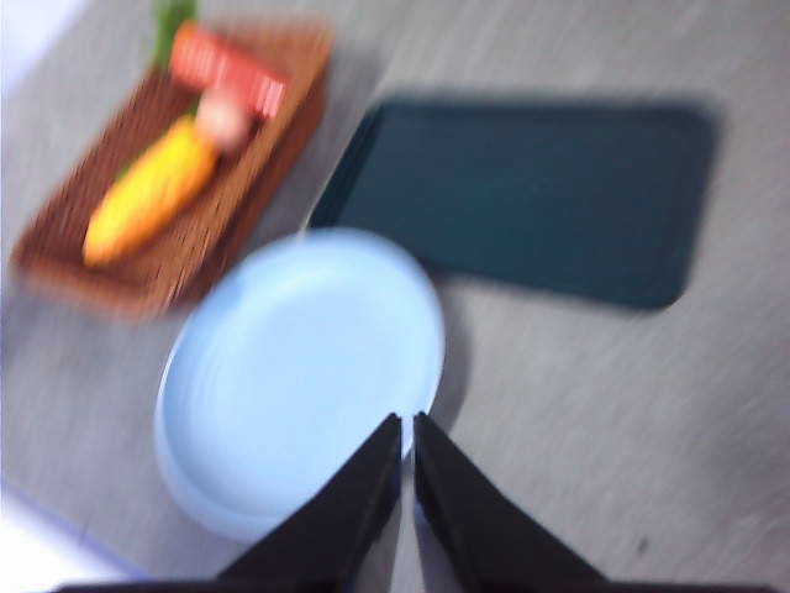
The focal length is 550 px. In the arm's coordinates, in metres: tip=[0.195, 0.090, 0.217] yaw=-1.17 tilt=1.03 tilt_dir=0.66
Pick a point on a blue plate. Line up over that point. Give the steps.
Blue plate: pixel (319, 340)
Spot straight below the gripper: (554, 570)
Error right in the picture: about -0.137 m
Error up in the picture: about 0.147 m
Picture right, in the arm's axes = (cos(yaw), sin(yaw)) = (cos(-1.17), sin(-1.17)) = (0.390, -0.921)
Picture up, in the arm's axes = (-sin(yaw), cos(yaw)) = (0.921, 0.390)
Move = error right * picture right + error up * picture up = -0.137 * (0.390, -0.921) + 0.147 * (0.921, 0.390) = (0.082, 0.184) m
Goal = tip + move = (0.195, 0.090) + (0.082, 0.184) = (0.277, 0.274) m
Distance to move = sqrt(0.082^2 + 0.184^2) = 0.201 m
Lined up before moving (within 0.02 m)? 0.201 >= 0.02, so no
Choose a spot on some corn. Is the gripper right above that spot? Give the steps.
Corn: pixel (174, 169)
Spot straight below the gripper: (554, 570)
Error right in the picture: about -0.261 m
Error up in the picture: about 0.307 m
Picture right, in the arm's axes = (cos(yaw), sin(yaw)) = (cos(-1.17), sin(-1.17)) = (0.390, -0.921)
Picture up, in the arm's axes = (-sin(yaw), cos(yaw)) = (0.921, 0.390)
Move = error right * picture right + error up * picture up = -0.261 * (0.390, -0.921) + 0.307 * (0.921, 0.390) = (0.181, 0.360) m
Goal = tip + move = (0.195, 0.090) + (0.181, 0.360) = (0.376, 0.450) m
Distance to move = sqrt(0.181^2 + 0.360^2) = 0.403 m
Lined up (within 0.02 m)? 0.403 >= 0.02, so no
